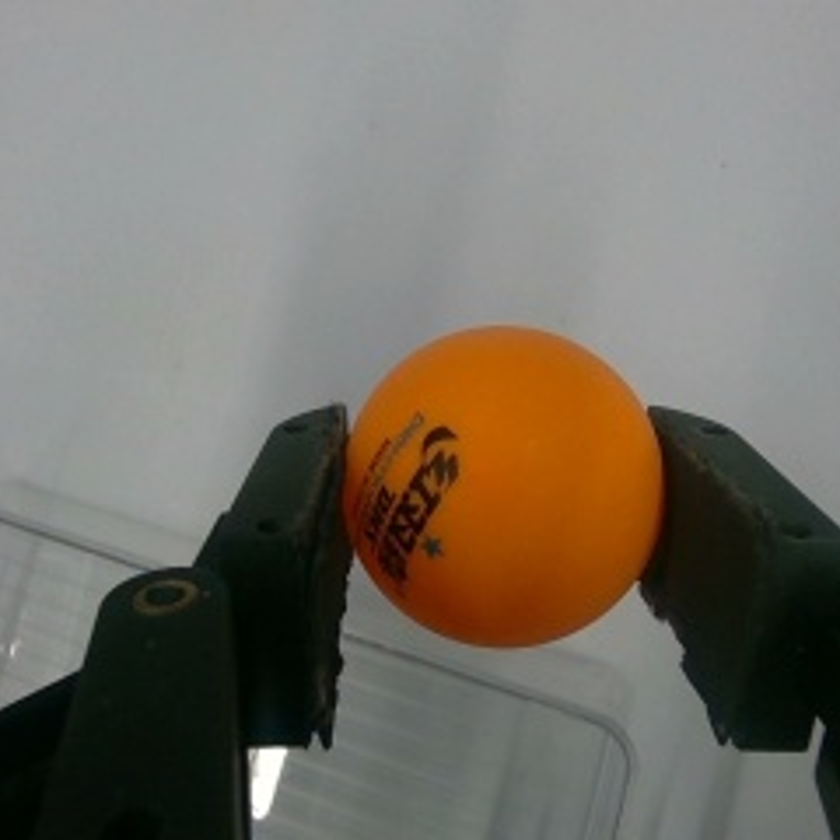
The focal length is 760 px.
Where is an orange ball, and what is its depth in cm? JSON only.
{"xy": [505, 463], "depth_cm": 7.4}
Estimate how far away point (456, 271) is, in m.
0.274
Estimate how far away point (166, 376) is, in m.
0.301
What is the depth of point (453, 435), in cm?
7.6
